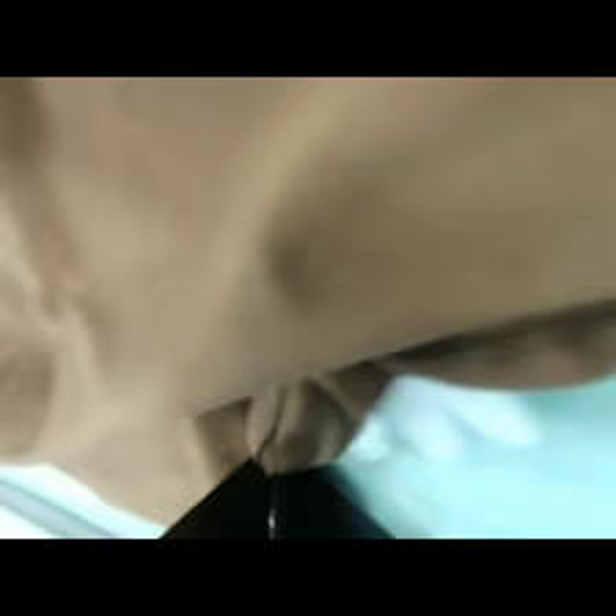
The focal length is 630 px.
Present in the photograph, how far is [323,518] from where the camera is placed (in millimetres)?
141

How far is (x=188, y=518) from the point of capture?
5.51 inches

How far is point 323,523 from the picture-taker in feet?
0.453

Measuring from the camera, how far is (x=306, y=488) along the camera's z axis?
15.9 cm
